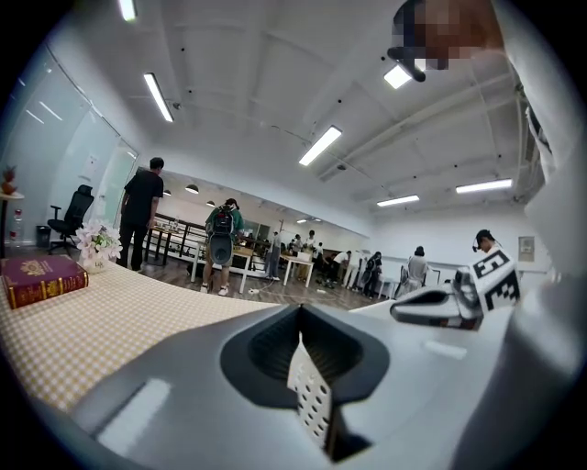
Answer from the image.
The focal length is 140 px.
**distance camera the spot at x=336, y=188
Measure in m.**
roughly 4.319 m

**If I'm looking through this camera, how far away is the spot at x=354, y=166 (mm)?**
roughly 3155 mm

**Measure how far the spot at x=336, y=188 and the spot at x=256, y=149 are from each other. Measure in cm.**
roughly 271.2 cm

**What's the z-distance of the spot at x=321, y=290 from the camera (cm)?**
roughly 356.2 cm

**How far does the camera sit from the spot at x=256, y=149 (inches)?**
roughly 131.7 in

